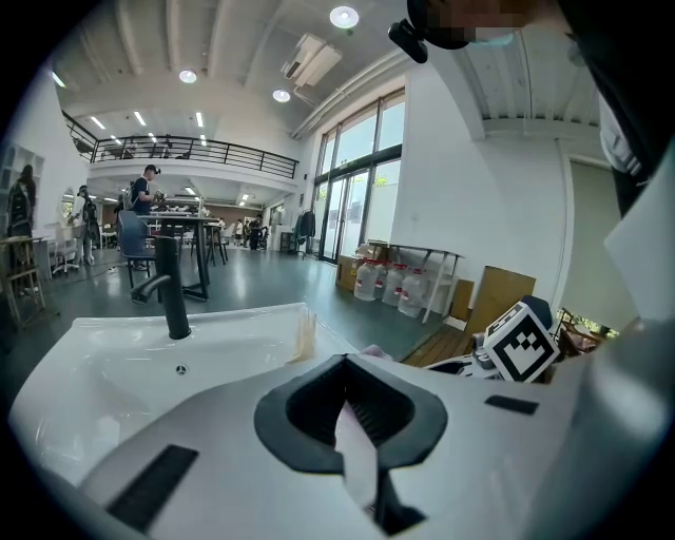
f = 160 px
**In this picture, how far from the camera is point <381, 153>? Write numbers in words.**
Two hundred seventy-four centimetres.

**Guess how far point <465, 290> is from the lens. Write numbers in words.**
One hundred sixty-one centimetres.

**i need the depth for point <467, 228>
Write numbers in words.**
One hundred fifty-nine centimetres.

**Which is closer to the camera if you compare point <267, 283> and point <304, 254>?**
Point <267, 283>.

